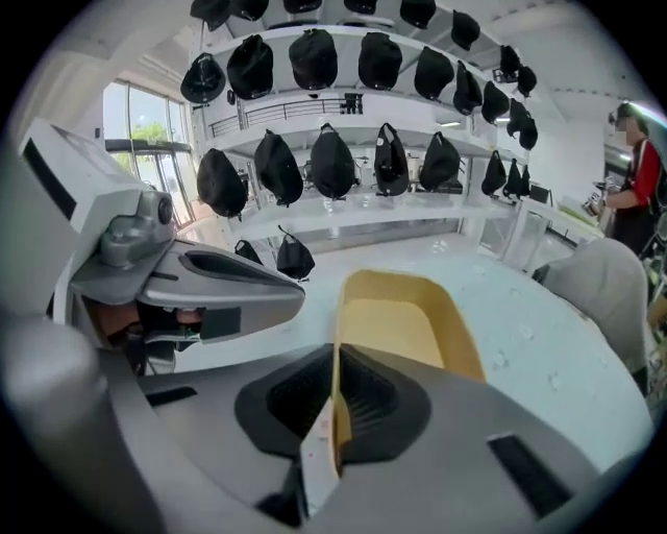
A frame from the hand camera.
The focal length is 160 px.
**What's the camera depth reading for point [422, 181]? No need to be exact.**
59 cm.

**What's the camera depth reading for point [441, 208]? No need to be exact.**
70 cm.

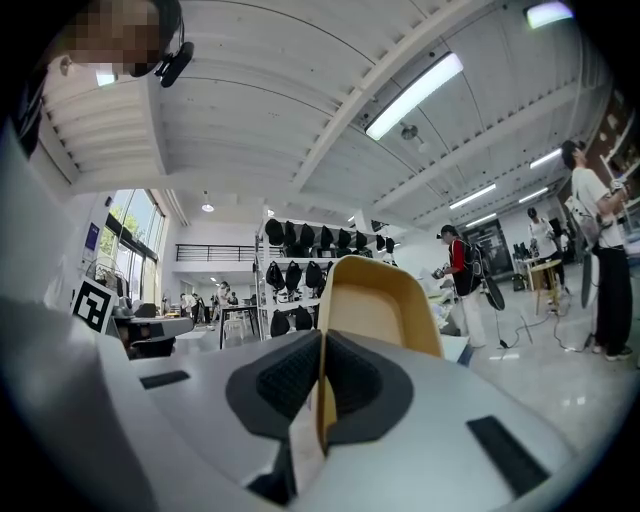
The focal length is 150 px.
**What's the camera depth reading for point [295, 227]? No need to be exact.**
158 cm.

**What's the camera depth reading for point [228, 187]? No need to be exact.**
183 cm.

